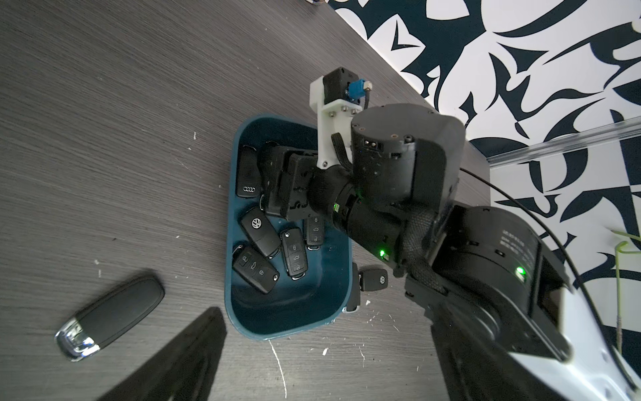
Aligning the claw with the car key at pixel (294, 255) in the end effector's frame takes 0.04 m to the left and 0.13 m down.
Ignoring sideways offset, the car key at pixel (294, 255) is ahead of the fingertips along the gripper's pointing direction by 0.19 m.
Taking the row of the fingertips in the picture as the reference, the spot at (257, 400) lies below it.
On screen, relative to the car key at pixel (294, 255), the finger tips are lower.
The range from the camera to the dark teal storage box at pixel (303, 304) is 0.32 m.
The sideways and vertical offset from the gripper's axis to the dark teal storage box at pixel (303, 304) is 0.03 m to the left and 0.19 m down.
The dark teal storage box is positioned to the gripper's left.
